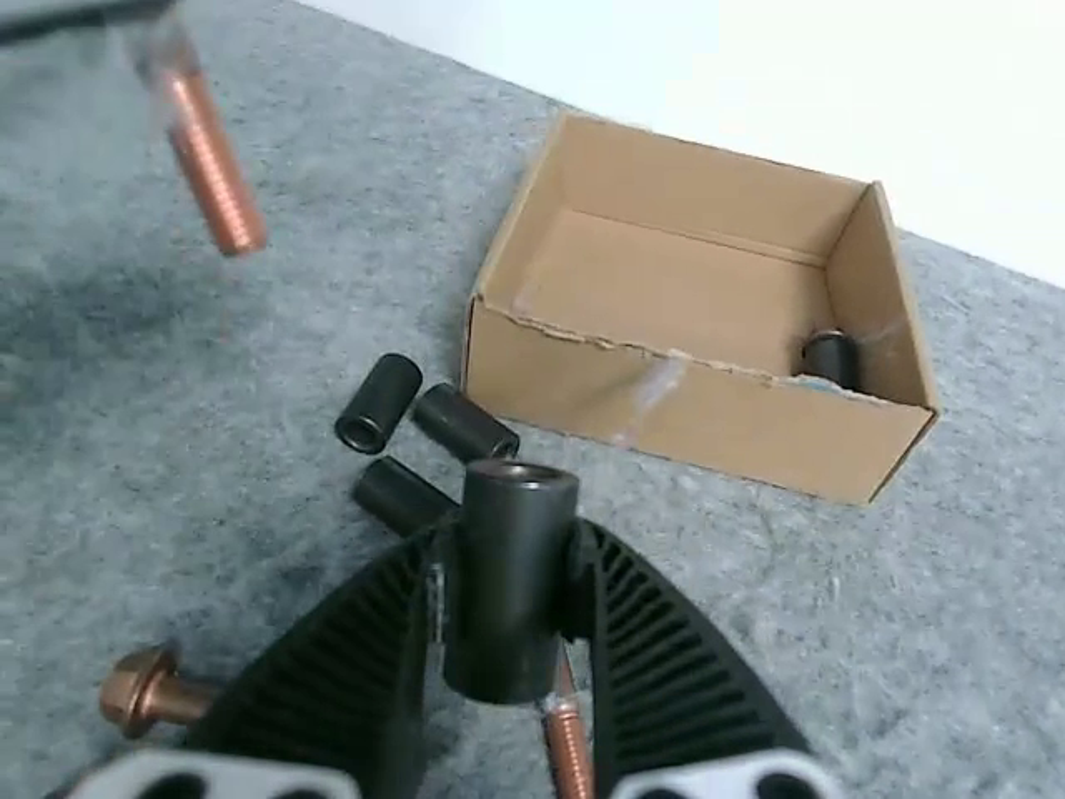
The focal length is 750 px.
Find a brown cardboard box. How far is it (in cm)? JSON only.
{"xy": [666, 400], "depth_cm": 24.8}
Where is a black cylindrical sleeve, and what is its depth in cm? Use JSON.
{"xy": [505, 616], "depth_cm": 11.7}
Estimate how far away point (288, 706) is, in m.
0.08
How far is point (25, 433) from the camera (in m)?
0.24
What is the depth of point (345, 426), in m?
0.25
